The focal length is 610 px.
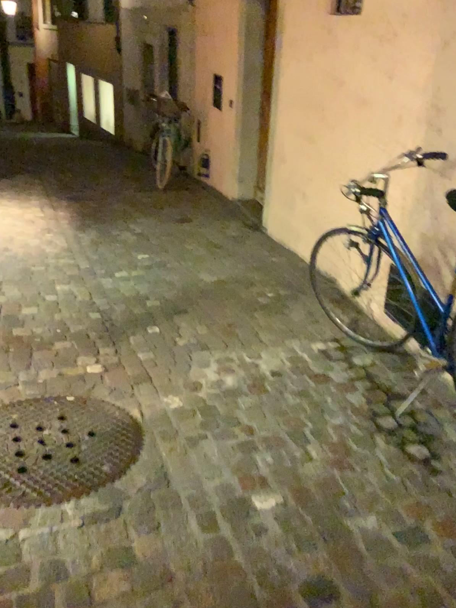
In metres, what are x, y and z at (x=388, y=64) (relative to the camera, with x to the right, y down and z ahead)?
(0.85, -1.28, 3.20)

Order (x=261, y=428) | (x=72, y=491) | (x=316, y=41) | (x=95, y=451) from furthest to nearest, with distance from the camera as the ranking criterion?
(x=316, y=41) → (x=261, y=428) → (x=95, y=451) → (x=72, y=491)

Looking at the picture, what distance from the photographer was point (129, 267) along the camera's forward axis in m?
4.27

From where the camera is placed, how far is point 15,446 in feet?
7.41

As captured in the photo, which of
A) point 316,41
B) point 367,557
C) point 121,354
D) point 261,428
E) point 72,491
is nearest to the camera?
point 367,557

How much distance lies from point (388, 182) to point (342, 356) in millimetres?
881

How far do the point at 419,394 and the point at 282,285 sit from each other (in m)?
1.51

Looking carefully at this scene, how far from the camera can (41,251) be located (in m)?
4.54

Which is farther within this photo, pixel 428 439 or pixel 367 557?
pixel 428 439

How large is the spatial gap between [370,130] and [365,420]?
70.1 inches

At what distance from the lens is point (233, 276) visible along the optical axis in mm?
4145

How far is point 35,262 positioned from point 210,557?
3021mm

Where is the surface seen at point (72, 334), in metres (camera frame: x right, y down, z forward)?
(-0.81, 0.16, 3.20)

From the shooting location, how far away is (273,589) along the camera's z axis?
1.65 m

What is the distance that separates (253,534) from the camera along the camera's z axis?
6.04 ft

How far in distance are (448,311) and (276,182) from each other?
261cm

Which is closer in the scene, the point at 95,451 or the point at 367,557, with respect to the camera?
the point at 367,557

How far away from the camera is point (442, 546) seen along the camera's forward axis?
1833 mm

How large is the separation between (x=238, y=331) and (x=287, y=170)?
186 centimetres

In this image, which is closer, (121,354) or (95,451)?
(95,451)

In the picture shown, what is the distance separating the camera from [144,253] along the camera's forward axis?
4.57 metres

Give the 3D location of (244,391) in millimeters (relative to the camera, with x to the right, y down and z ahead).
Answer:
(74, 384, 2703)

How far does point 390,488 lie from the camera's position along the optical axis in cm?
207
